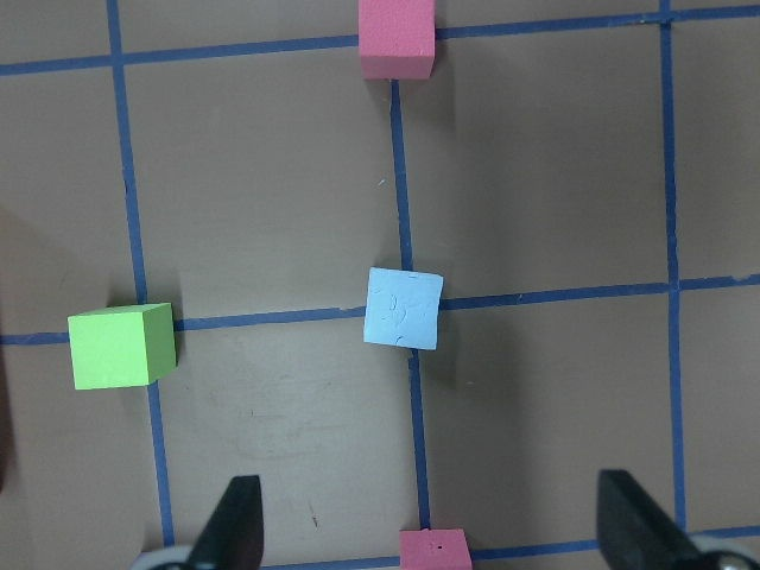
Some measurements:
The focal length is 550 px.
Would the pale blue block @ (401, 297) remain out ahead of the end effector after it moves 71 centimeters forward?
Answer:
no
